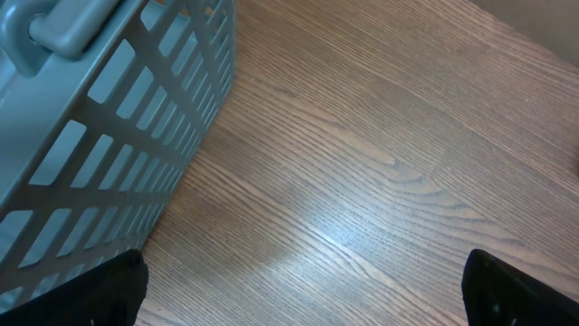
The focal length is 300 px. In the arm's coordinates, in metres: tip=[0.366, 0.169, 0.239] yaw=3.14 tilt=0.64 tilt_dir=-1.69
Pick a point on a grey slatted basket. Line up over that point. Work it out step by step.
Grey slatted basket: at (107, 118)
Going straight down, the gripper lands at: (271, 231)
Gap right in the image ≈ -0.072 m
Gap up in the image ≈ 0.054 m
Image right, in the arm's axes = (cos(yaw), sin(yaw)) = (cos(3.14), sin(3.14)) = (-1.000, 0.002)
Image up, in the arm's axes = (-sin(yaw), cos(yaw)) = (-0.002, -1.000)
Move = gap right × image right + gap up × image up = -0.072 × (-1.000, 0.002) + 0.054 × (-0.002, -1.000) = (0.072, -0.054) m
New position = tip + move = (0.366, 0.169) + (0.072, -0.054) = (0.438, 0.115) m
Distance to move = √(0.072² + (-0.054)²) = 0.090 m
Lined up already (within 0.02 m)? 0.090 ≥ 0.02, so no
